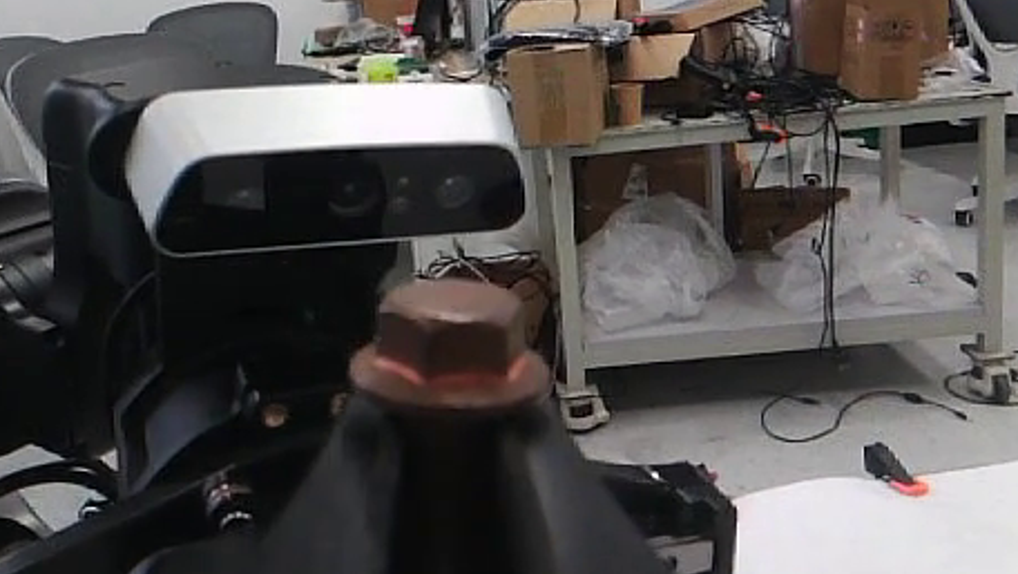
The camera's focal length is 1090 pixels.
The vector from the cardboard box @ (556, 81) to the copper hex-head bolt @ (447, 354) has a length of 200.4 cm.
For the copper hex-head bolt @ (447, 354), the width is 1.6 cm.
The distance between the lens and the copper hex-head bolt @ (447, 354) is 10.3 cm.
